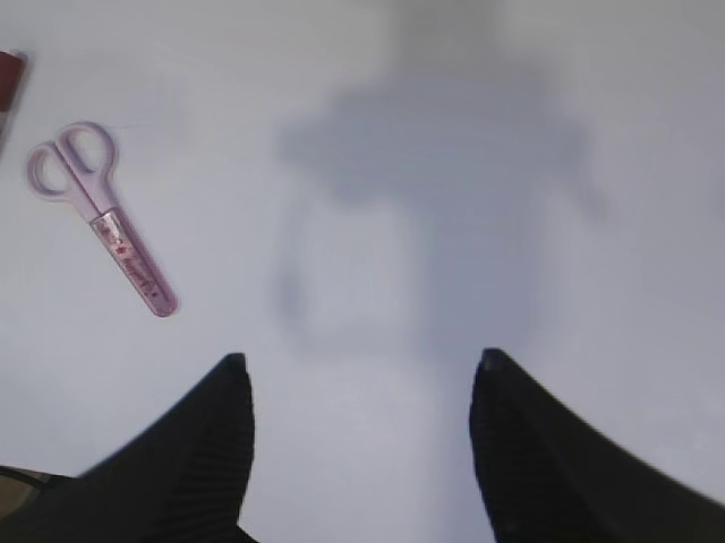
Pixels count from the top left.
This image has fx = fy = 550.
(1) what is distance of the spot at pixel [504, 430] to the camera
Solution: 9.7 centimeters
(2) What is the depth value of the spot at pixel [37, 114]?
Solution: 32.8 centimeters
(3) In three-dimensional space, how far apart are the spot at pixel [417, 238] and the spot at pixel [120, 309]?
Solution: 17.9 centimeters
